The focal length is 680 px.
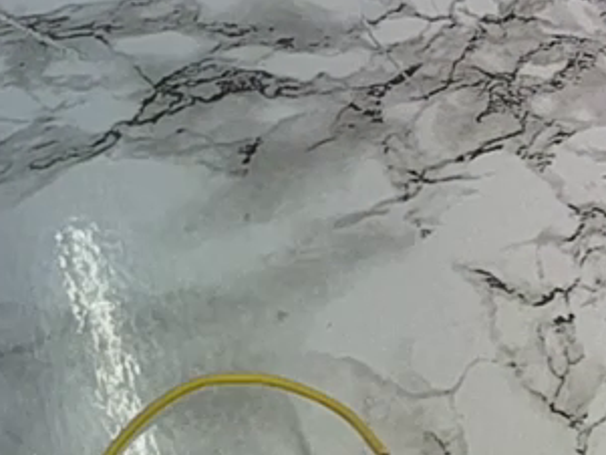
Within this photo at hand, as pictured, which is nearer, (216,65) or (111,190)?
(111,190)

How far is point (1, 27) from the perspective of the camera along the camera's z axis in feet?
0.486

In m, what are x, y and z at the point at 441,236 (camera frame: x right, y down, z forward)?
(0.032, 0.002, 0.156)

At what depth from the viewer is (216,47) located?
16.3 cm

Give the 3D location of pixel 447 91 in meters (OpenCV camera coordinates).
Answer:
(0.039, -0.036, 0.179)

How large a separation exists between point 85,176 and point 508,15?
142 mm

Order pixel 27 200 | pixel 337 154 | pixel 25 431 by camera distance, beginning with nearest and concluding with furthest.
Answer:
pixel 25 431 < pixel 27 200 < pixel 337 154

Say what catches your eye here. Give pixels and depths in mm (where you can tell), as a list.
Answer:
- marble table (158,41): 159 mm
- yellow cable (248,379)

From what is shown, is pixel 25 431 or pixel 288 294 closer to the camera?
pixel 25 431

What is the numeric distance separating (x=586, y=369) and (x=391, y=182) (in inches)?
2.56

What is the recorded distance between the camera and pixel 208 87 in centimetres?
15.6

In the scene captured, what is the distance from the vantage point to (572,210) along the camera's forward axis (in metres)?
0.173

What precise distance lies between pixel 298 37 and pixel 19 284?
0.311 feet

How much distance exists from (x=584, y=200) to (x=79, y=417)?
13.9 centimetres

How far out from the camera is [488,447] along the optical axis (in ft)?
0.444

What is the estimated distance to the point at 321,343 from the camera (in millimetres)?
135

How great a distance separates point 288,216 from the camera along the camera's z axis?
0.146 meters

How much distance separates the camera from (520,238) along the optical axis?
16.3 cm
